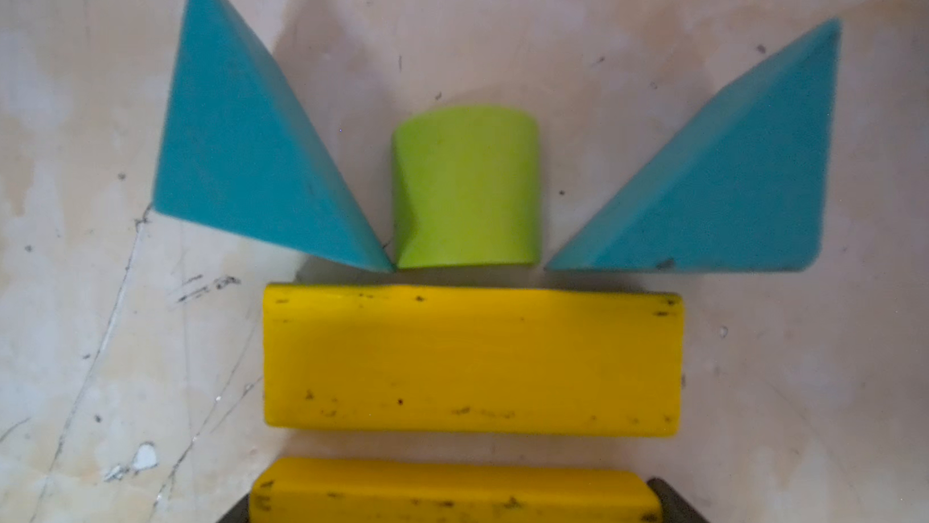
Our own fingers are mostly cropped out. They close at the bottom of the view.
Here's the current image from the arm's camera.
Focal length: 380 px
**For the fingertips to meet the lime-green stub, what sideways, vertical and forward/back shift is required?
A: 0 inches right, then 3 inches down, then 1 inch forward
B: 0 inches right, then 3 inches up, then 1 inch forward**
B

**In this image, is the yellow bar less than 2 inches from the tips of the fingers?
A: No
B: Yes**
B

